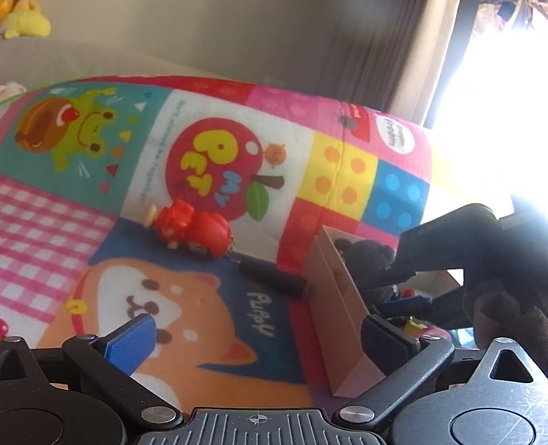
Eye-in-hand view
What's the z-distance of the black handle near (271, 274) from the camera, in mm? 358 mm.
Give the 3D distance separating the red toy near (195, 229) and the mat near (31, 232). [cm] 17.7 cm.
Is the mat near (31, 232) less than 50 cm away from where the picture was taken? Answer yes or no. Yes.
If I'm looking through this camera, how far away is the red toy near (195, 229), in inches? 13.5 in.
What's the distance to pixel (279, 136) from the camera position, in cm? 42.5 cm.
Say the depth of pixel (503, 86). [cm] 170.1 cm.
